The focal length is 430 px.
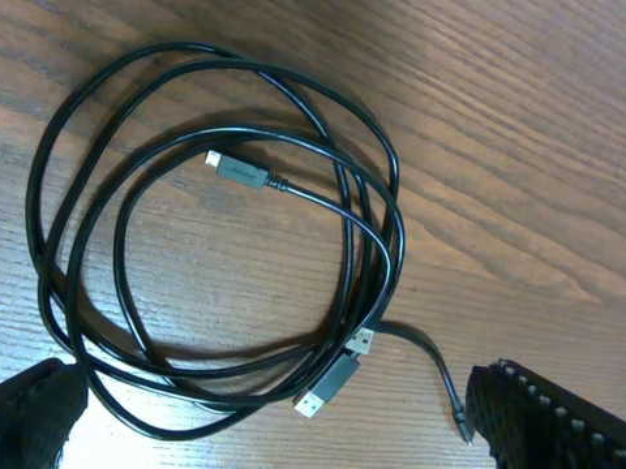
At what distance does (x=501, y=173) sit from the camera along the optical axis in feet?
0.825

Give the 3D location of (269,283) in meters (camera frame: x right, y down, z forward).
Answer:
(-0.021, 0.024, 0.203)

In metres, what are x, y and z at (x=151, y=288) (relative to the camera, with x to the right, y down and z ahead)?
(-0.071, 0.024, 0.180)

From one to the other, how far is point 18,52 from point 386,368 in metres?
0.227

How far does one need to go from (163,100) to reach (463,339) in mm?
214

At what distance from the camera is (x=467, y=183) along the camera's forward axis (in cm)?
24.2

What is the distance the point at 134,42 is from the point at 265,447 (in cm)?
20.1

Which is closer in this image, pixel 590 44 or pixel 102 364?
pixel 102 364

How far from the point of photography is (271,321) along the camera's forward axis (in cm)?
20.8

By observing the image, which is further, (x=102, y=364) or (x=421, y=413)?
(x=421, y=413)

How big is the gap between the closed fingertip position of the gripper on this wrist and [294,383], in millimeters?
120

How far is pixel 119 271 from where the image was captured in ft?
0.562

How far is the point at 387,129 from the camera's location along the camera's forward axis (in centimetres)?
21.5

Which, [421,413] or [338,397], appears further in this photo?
[421,413]

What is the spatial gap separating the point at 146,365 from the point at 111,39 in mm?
134

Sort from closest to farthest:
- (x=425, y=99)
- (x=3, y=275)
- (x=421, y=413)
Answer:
(x=3, y=275) → (x=425, y=99) → (x=421, y=413)

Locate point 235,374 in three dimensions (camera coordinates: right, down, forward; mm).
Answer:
(-37, 66, 198)

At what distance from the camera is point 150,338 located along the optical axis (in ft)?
0.603

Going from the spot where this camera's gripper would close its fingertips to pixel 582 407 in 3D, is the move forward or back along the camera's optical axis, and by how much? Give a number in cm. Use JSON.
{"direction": "back", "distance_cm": 2.2}

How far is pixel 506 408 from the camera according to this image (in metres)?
0.090

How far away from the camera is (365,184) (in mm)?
215

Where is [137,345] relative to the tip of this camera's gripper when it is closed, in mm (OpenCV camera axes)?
(-69, 15, 86)

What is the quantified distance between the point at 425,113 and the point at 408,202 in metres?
0.046

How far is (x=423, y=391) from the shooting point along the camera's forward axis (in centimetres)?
25.7

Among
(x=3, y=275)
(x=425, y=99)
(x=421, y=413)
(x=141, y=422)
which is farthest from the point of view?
(x=421, y=413)

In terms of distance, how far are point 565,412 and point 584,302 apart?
0.272 metres

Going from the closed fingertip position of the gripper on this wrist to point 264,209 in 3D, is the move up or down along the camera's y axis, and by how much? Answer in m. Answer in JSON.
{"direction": "up", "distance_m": 0.046}
